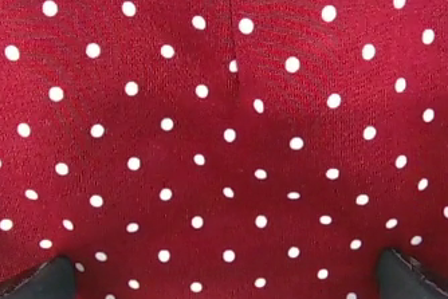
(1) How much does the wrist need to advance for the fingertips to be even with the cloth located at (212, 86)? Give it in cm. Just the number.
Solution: 2.2
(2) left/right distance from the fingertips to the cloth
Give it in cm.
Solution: left: 0.2
